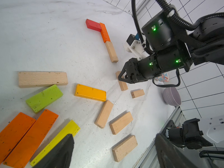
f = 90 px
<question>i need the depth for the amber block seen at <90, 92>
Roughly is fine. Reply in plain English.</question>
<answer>11 in or so.</answer>
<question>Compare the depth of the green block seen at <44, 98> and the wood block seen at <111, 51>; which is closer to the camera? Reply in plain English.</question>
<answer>The green block is nearer the lens.</answer>
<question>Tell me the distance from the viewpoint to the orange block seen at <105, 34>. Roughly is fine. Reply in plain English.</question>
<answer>It's 16 in away.</answer>
